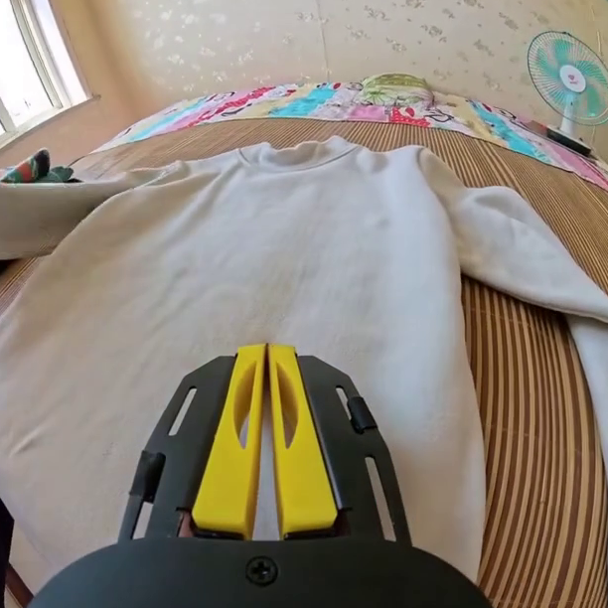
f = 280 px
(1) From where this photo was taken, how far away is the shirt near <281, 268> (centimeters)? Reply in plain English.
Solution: Approximately 27.3 centimetres.
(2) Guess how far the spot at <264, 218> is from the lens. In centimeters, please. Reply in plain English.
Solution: That's 33.6 centimetres.
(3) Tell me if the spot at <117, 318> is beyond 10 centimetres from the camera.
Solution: Yes.
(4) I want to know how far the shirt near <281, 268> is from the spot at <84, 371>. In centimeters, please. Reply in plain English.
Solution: ~21.4 centimetres
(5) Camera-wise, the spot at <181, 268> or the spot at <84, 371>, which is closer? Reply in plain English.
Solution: The spot at <84, 371> is closest.
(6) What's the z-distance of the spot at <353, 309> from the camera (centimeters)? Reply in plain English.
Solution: Approximately 23.0 centimetres.
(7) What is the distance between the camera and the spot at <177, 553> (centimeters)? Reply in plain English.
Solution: Somewhere near 3.5 centimetres.
